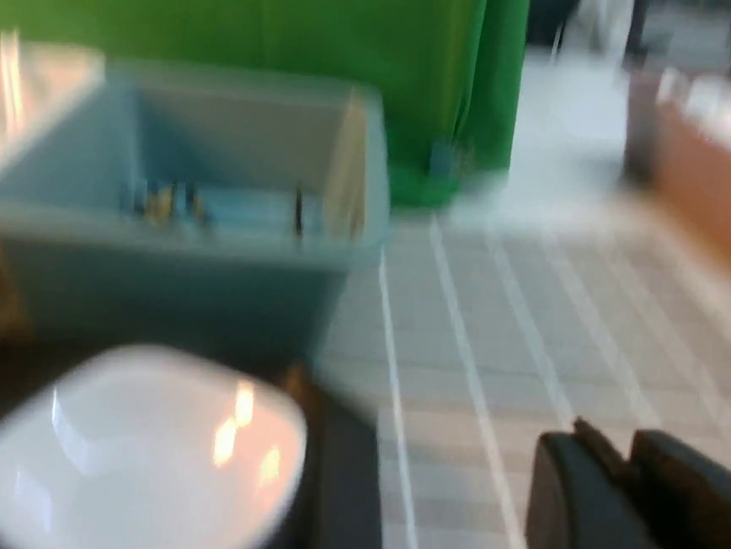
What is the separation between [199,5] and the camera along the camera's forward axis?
2.173 feet

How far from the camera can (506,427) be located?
489 millimetres

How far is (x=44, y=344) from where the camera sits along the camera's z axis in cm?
44.5

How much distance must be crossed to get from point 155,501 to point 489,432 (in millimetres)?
213

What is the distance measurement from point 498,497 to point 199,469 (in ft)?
0.541

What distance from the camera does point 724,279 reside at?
28.82 inches

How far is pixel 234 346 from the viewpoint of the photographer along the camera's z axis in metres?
0.435

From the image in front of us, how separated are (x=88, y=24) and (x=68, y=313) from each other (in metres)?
0.342

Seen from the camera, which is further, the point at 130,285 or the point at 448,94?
the point at 448,94

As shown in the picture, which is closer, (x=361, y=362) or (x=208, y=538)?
(x=208, y=538)

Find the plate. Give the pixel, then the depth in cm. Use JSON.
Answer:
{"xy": [133, 458], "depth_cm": 37.9}

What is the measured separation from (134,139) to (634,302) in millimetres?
463

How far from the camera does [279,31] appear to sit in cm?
68.5

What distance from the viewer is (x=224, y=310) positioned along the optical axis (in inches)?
16.36

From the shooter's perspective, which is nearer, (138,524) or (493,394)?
(138,524)

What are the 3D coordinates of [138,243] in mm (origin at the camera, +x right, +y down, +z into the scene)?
(-115, -16, 383)

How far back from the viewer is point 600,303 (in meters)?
0.687

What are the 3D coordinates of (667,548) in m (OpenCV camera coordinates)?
(0.033, 0.030, 0.085)
